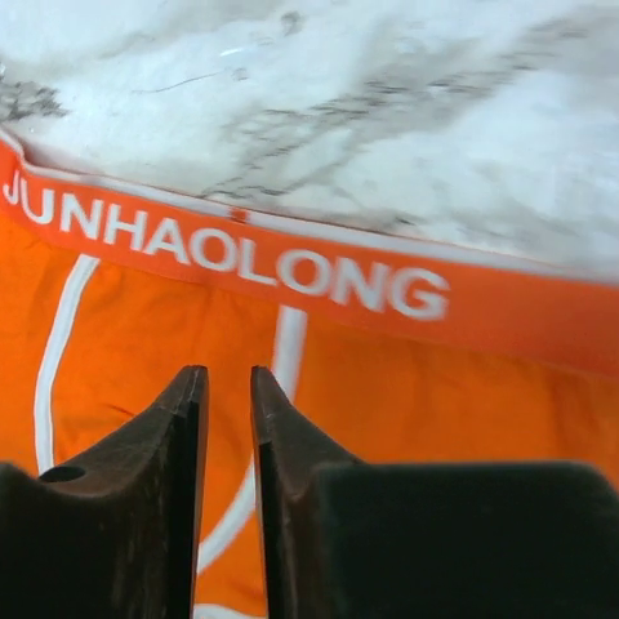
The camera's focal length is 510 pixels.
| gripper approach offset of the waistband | 3 cm |
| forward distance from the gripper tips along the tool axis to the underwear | 8 cm |
